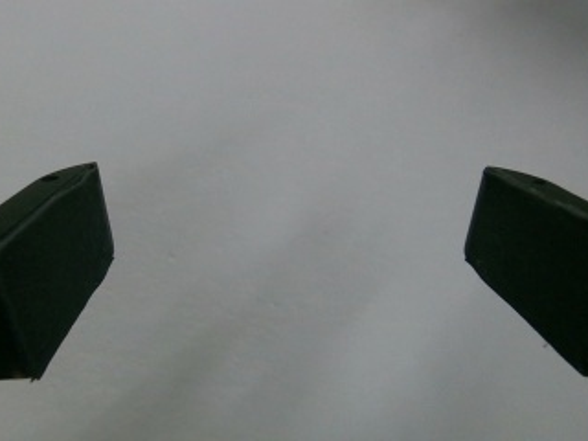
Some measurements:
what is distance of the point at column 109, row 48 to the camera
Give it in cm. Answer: 21.5cm
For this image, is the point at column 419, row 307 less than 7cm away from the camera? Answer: Nope
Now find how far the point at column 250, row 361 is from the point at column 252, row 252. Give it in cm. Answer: 4.4cm
